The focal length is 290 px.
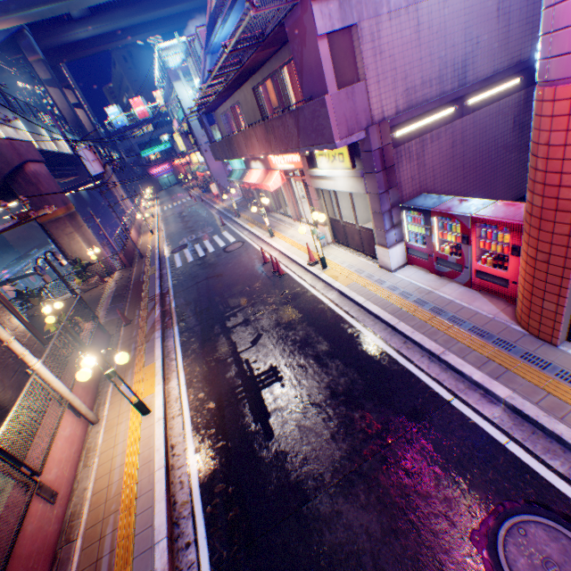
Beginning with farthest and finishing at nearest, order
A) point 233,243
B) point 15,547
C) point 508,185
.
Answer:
point 233,243 → point 508,185 → point 15,547

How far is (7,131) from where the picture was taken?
17969 millimetres

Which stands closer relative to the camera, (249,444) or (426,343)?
(249,444)

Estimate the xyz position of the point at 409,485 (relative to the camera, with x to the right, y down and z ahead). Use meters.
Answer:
(2.01, 3.24, 4.61)

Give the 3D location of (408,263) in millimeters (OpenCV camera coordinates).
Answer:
(4042, -720, 9406)

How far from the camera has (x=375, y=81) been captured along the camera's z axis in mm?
7102

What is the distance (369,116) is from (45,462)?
1078 centimetres

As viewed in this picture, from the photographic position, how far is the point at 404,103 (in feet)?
25.0

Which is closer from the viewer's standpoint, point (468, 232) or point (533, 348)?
point (533, 348)

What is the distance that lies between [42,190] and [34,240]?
45.8 metres

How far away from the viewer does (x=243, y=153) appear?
14.8 m

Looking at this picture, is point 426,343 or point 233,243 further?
point 233,243

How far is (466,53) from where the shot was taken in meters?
7.80

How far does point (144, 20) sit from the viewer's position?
4350 cm

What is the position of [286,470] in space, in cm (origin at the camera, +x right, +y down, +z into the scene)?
(3, 353, 544)

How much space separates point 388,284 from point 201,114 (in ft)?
56.7

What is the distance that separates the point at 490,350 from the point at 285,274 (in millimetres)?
7860

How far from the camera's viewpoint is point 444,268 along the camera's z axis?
8031mm

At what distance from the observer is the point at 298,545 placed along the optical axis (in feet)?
14.6

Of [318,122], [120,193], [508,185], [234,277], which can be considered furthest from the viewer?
[120,193]

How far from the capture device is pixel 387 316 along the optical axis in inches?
305

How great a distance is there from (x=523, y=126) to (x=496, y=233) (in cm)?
617

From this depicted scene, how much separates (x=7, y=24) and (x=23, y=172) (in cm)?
2973
